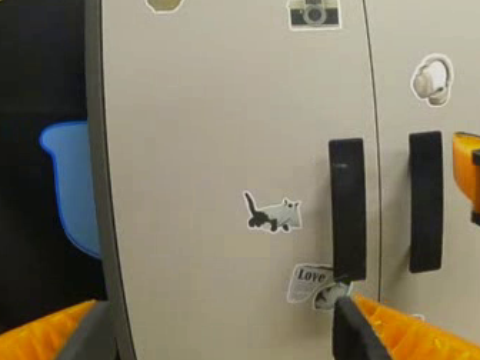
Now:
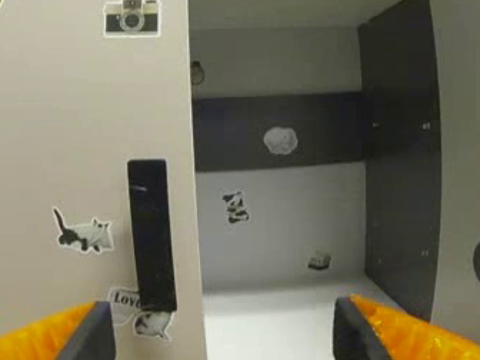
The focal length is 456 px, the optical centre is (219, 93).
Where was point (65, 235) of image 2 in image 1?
[255, 217]
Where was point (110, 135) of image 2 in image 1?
[299, 120]
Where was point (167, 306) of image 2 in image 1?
[353, 278]
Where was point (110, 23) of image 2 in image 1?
[294, 17]
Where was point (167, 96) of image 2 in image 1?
[352, 84]
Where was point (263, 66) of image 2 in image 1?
hidden
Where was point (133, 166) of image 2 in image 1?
[333, 145]
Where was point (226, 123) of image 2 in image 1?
hidden
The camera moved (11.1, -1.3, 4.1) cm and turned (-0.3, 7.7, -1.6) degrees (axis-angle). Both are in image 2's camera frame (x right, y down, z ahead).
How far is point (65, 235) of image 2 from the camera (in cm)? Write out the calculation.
Same point in image 1: (255, 217)
Lens distortion: too large to triangulate
Estimated depth ≈ 37.5 cm
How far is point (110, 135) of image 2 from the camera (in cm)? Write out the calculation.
Same point in image 1: (299, 120)
Lens distortion: too large to triangulate
Estimated depth ≈ 38.1 cm
